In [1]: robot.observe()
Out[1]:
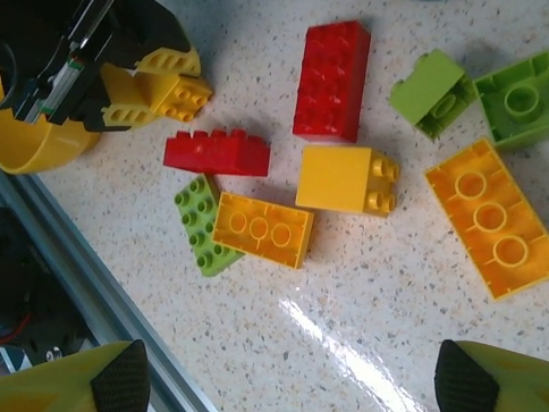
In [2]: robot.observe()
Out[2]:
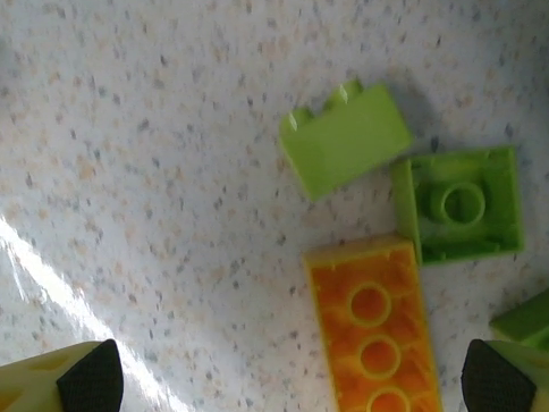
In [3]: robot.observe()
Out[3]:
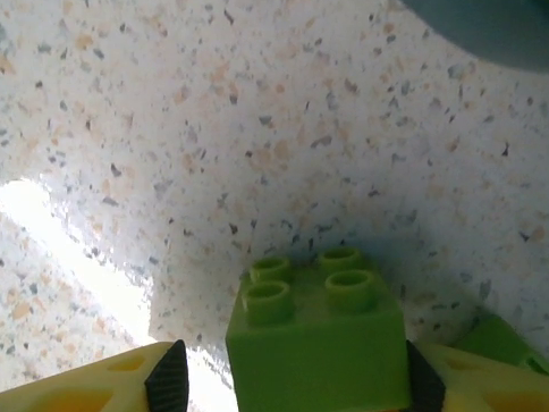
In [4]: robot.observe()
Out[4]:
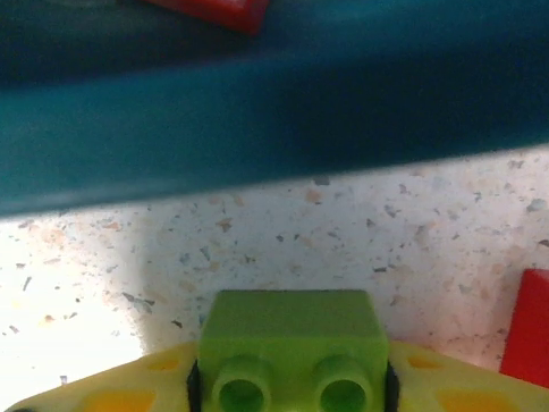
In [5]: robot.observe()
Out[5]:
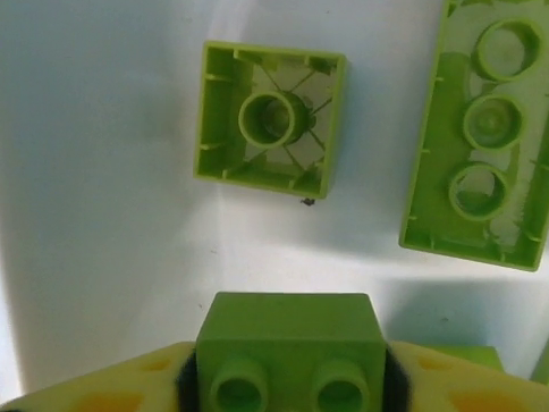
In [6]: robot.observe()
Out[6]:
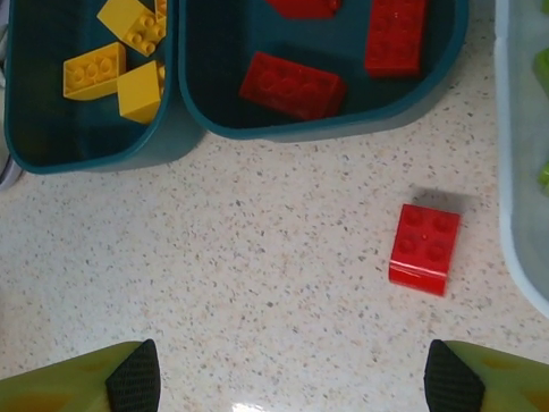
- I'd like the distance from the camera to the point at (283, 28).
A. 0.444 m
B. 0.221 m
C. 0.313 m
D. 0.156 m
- C.
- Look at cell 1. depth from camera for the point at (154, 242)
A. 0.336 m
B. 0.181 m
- A.
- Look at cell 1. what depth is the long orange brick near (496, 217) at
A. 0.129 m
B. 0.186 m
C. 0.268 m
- B.
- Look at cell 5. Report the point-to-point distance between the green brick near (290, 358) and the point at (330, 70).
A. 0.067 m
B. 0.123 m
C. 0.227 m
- A.
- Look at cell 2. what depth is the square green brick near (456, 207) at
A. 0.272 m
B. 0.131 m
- B.
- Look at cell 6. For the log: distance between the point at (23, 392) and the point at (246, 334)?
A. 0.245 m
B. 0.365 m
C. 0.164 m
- A.
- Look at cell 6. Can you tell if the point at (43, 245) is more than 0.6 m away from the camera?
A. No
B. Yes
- A.
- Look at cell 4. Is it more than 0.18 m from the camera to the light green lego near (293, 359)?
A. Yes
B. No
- B.
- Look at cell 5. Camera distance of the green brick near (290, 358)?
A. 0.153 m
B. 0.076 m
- B.
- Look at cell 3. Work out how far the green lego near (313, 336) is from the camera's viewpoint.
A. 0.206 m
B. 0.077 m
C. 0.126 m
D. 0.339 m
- B.
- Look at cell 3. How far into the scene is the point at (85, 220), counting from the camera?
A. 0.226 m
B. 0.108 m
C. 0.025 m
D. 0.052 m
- B.
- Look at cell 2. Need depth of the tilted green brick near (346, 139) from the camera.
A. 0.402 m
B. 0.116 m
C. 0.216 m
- B.
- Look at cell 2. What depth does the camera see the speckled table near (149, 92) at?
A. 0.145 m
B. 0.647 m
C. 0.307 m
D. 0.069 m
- A.
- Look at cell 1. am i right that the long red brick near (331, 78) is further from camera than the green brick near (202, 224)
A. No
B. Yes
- A.
